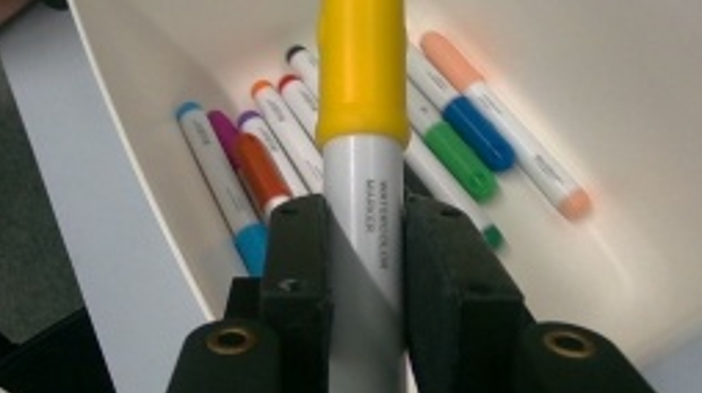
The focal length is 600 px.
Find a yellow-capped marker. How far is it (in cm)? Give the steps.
Position in the image: (363, 6)
Edges: (318, 33), (403, 31)
Span in the image = √((403 − 318)² + (33 − 31)²) = 85 px
True span ≈ 1.7 cm
Distance = focal length × true span ÷ span in the image = 600 × 1.7 ÷ 85 = 12.0 cm
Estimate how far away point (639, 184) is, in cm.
26.9
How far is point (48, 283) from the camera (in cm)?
113.2
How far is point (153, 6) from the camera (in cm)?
30.0
